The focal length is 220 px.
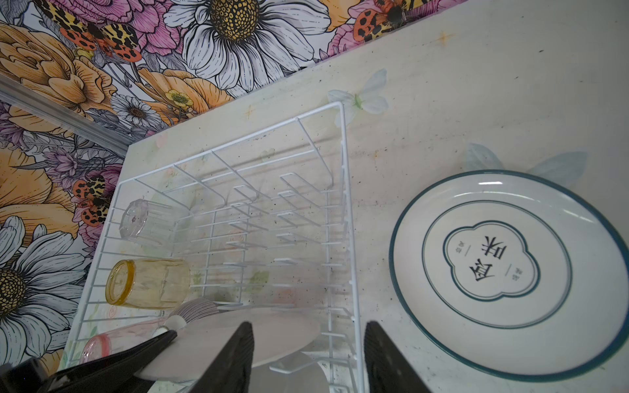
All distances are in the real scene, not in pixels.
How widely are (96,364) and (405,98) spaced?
1.451ft

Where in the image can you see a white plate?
(218, 344)

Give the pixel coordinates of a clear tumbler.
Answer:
[136,221]

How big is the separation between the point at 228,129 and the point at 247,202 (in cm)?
20.5

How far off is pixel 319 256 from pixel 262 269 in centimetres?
10.2

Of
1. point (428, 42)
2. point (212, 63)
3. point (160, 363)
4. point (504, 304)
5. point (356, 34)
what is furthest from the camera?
point (212, 63)

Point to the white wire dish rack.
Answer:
(344, 190)

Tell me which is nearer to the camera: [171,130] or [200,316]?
[200,316]

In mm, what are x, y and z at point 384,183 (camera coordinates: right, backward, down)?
(106, -309, -31)

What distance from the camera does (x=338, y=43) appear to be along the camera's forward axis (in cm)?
42.9

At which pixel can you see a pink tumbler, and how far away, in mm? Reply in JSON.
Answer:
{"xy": [102, 345], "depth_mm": 300}

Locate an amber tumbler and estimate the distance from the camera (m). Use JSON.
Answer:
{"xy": [150, 282], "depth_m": 0.330}

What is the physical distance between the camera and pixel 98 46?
1.501ft

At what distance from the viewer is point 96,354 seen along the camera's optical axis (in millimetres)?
294

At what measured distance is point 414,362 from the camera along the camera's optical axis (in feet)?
0.776

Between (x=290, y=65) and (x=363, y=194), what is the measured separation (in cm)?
33.7

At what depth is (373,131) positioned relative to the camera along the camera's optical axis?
0.341 meters

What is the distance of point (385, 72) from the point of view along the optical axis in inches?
14.28

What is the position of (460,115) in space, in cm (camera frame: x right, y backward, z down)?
(20.1, -29.0, -11.5)

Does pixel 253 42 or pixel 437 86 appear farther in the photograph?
pixel 253 42

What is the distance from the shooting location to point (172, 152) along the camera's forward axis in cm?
59.6

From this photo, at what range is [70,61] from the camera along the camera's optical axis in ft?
1.626

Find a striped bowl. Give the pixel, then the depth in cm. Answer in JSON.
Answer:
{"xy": [197, 309], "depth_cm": 31.9}
